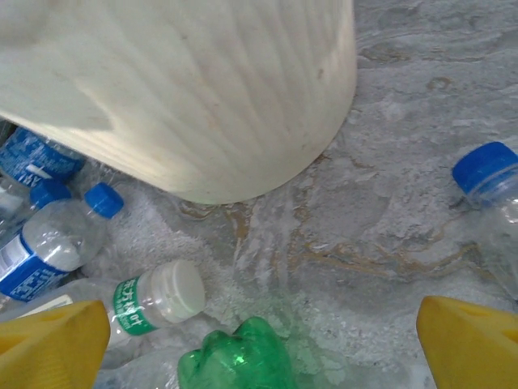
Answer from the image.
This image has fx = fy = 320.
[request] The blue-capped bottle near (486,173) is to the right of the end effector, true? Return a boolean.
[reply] true
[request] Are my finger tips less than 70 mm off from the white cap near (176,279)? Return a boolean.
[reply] false
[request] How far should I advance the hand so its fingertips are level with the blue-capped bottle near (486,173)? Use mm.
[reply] 81 mm
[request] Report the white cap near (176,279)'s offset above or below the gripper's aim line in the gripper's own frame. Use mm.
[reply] down: 64 mm
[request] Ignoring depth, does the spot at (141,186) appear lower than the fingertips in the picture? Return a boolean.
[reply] false
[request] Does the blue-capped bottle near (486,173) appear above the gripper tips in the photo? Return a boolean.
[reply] true
